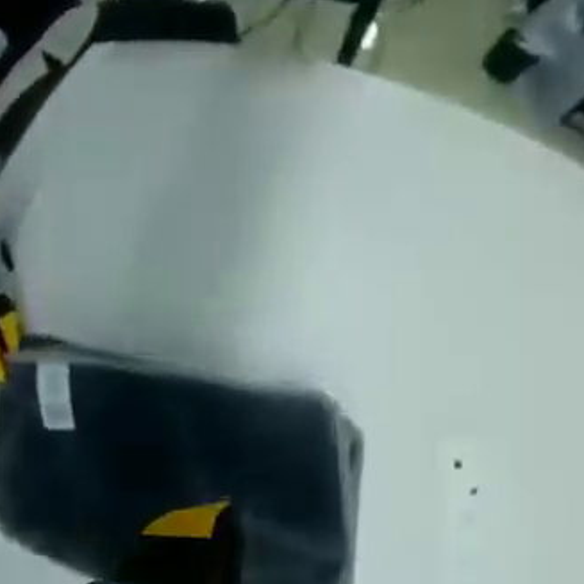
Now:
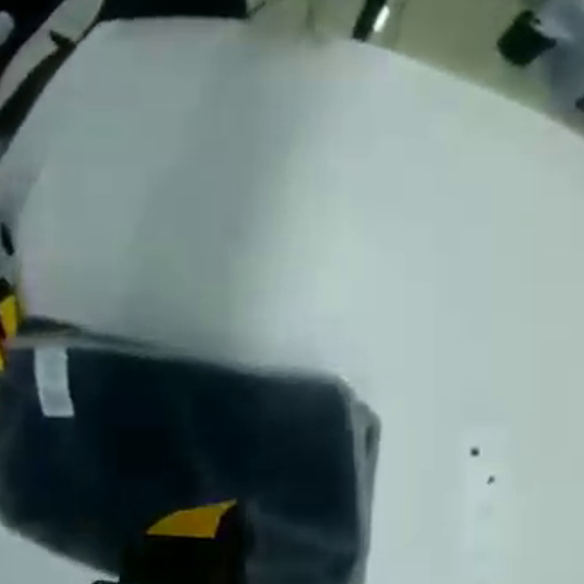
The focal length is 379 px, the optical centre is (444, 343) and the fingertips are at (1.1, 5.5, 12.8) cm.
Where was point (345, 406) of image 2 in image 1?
[330, 422]
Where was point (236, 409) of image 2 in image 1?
[224, 424]
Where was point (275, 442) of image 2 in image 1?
[264, 453]
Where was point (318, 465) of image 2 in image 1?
[304, 478]
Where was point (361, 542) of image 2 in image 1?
[348, 550]
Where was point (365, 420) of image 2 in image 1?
[349, 435]
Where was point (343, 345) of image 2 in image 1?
[329, 360]
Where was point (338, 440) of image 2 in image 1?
[321, 456]
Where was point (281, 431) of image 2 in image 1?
[269, 442]
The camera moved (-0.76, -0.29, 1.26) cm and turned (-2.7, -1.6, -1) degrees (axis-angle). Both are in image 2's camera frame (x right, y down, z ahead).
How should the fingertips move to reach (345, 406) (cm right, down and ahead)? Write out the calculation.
Match in image 1: (330, 422)
Lens distortion: small
With the camera's turn undone = (330, 422) rotated by (2.7, 1.6, 1) degrees = (341, 401)
Parallax in y = 401 - 406 = -5 px, too small to triangulate
Depth by eye: about 25.5 cm
Right of the camera: about -6.9 cm
Down from the camera: about 4.4 cm
From the fingertips = (right, down, depth) - fingertips = (-6.9, 4.4, 25.5) - (1.1, 5.5, 12.8) = (-8.0, -1.1, 12.7) cm
Between the fingers? no
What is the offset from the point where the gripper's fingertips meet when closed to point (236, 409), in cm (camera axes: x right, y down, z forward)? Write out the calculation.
Match in image 1: (224, 424)
Lens distortion: too large to triangulate
Depth by eye: about 22.5 cm
Right of the camera: about -14.0 cm
Down from the camera: about 4.5 cm
From the fingertips = (right, down, depth) - fingertips = (-14.0, 4.5, 22.5) - (1.1, 5.5, 12.8) = (-15.1, -1.0, 9.7) cm
Between the fingers? no
